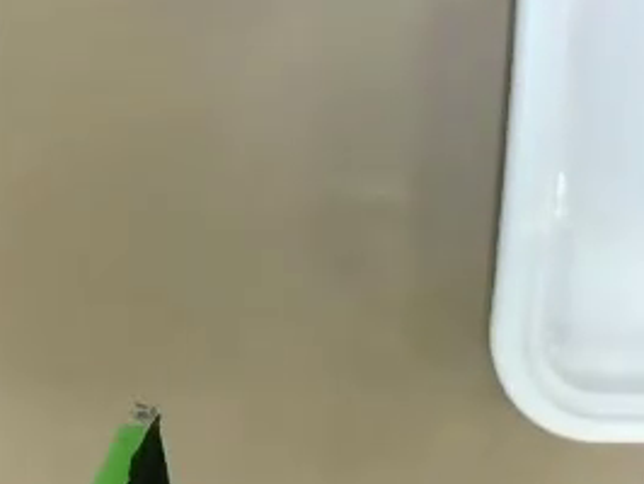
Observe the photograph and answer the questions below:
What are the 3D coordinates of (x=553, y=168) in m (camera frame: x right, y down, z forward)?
(0.084, -0.027, 0.312)

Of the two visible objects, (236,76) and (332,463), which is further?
(332,463)

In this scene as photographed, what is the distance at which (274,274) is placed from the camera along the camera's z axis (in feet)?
1.147

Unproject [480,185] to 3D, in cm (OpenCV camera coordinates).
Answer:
(6.2, -2.2, 33.8)

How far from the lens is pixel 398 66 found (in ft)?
1.085

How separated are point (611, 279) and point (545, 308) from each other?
0.102ft

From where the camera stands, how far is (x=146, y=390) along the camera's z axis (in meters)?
0.363

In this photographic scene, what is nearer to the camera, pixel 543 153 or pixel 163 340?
pixel 543 153

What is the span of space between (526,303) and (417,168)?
6.7cm

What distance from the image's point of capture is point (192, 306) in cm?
35.4

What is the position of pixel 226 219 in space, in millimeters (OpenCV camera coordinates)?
(-38, -9, 346)

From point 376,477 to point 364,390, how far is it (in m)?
0.040

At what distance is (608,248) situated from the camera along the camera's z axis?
0.328 m

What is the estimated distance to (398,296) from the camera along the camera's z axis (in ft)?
1.143

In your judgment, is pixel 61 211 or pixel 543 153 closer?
pixel 543 153

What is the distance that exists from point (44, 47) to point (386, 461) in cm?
22.2

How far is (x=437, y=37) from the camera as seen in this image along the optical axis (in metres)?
0.328

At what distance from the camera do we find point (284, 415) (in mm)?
361

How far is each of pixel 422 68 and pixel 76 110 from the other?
5.47 inches

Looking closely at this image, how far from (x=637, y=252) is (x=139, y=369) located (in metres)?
0.209

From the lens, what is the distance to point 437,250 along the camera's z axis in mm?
344
